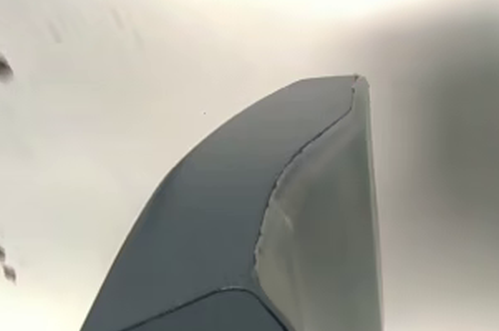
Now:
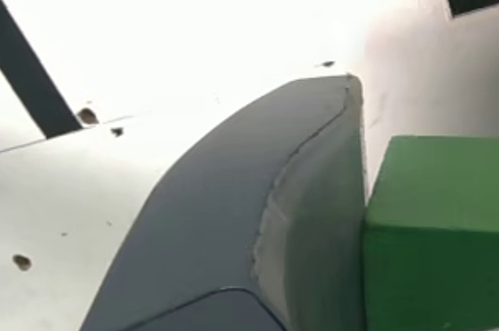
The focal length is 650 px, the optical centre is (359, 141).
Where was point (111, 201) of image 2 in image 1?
out of view
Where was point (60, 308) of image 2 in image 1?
[47, 140]
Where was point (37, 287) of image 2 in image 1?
[19, 106]
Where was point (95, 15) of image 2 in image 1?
out of view
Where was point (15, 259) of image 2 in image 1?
out of view
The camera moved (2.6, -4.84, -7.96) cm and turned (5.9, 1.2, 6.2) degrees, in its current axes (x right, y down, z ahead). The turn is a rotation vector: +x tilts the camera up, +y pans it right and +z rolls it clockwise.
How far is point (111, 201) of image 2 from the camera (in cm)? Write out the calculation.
Same point in image 1: out of view, so can't triangulate
Depth by eye ≈ 30.8 cm
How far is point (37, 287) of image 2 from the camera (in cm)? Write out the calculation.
Same point in image 1: (19, 106)
Lens distortion: small
Without the rotation = (19, 106) rotated by (-5.9, -1.2, -6.2) degrees = (2, 211)
Parallax in y = 211 - 287 = -76 px
Pixels from centre = 211 - 141 = 70 px
Depth = (focal length * move down - pixels from centre * move ahead) / parallax = (650 * (-4.84) - 70 * (-7.96)) / (-76) = (-3146 - (-557.2)) / (-76) = -2588.8 / (-76) = 34.1 cm
